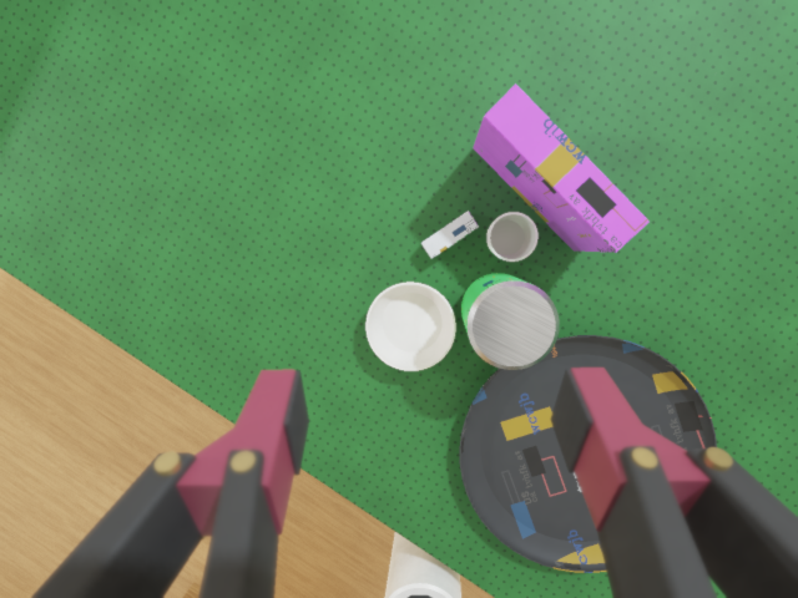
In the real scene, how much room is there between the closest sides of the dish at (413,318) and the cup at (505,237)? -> ~2.5 inches
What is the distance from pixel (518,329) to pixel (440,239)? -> ~5.1 inches
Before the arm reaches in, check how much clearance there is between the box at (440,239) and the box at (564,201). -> ~1.9 inches
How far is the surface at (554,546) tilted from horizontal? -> ~23 deg
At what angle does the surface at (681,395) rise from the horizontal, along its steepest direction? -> ~27 deg
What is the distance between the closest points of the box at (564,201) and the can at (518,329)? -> ~2.3 inches
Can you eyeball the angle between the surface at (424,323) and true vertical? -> ~90 deg
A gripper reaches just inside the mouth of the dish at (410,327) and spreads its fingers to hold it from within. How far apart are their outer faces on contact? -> ~3.4 inches
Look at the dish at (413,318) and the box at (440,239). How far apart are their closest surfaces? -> ~1.0 inches
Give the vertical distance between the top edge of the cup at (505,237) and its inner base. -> ~1.6 inches
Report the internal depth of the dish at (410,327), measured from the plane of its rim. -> ~1.0 inches
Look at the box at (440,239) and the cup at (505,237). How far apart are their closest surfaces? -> ~0.4 inches
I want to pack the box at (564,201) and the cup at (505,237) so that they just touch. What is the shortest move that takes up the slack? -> ~0.6 inches
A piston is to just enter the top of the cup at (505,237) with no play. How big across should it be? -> ~1.6 inches
